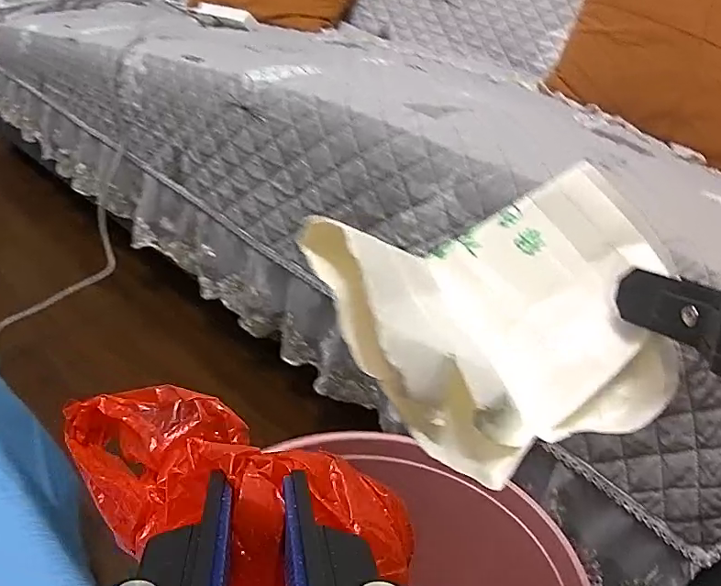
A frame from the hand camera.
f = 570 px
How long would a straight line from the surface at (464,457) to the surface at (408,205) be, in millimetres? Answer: 426 mm
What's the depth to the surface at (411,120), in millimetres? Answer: 564 mm
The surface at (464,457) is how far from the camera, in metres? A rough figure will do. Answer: 0.16 m
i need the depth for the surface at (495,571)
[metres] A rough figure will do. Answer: 0.35 m
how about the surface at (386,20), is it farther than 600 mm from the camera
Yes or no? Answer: Yes
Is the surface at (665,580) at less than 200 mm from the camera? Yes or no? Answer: No
